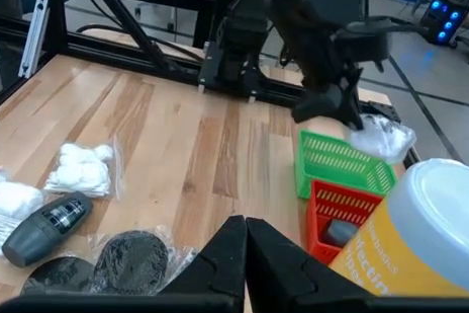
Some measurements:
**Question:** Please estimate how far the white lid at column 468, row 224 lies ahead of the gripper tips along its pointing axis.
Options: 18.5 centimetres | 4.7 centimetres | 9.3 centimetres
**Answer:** 9.3 centimetres

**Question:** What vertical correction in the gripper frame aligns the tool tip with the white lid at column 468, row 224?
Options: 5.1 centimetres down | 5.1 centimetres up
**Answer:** 5.1 centimetres down

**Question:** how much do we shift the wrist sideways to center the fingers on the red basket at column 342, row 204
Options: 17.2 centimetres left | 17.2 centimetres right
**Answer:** 17.2 centimetres right

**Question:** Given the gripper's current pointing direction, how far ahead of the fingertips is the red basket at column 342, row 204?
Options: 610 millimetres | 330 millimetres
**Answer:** 330 millimetres

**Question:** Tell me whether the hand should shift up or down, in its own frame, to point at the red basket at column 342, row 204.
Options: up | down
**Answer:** down

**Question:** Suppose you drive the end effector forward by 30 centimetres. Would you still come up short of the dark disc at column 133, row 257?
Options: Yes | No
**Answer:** No

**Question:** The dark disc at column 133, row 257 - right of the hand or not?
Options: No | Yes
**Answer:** No

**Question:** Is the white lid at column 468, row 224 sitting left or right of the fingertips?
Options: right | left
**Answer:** right

